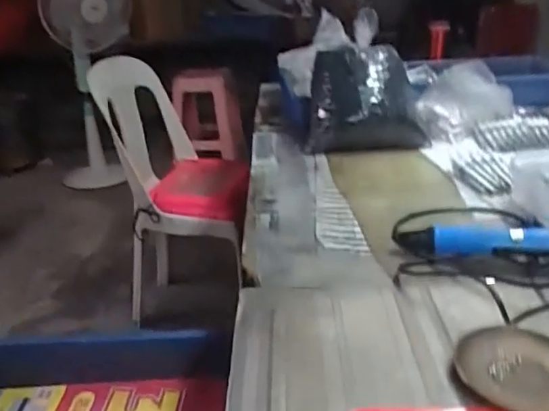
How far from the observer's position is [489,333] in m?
0.531

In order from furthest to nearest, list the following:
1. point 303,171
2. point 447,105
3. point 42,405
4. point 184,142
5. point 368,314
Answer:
point 184,142, point 447,105, point 303,171, point 42,405, point 368,314

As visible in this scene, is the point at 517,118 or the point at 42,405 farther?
the point at 517,118

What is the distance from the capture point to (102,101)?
4.595 ft

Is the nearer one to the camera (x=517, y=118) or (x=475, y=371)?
(x=475, y=371)

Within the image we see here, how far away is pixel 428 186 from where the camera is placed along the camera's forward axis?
0.991 m

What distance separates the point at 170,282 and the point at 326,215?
4.274 ft

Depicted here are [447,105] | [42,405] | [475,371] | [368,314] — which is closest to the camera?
[475,371]

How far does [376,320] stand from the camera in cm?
57.2

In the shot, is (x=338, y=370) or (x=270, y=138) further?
(x=270, y=138)

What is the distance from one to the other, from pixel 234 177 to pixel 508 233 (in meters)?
1.071

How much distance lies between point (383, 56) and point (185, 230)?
0.699 meters

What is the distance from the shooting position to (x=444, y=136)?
114.7cm

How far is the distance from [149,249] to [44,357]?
1327 millimetres

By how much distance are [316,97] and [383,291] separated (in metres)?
0.632

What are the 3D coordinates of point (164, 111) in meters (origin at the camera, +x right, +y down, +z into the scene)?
(-0.363, -0.312, 1.772)

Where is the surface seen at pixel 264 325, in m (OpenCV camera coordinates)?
(-0.010, 0.127, 0.569)

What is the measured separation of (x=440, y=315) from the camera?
58.0 cm

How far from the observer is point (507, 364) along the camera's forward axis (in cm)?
49.4

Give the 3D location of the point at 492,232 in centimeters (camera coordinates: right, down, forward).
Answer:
(27.3, 3.3, 67.0)

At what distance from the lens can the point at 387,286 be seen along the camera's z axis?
638 millimetres

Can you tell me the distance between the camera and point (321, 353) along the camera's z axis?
1.702ft

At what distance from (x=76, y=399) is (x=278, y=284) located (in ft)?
1.035
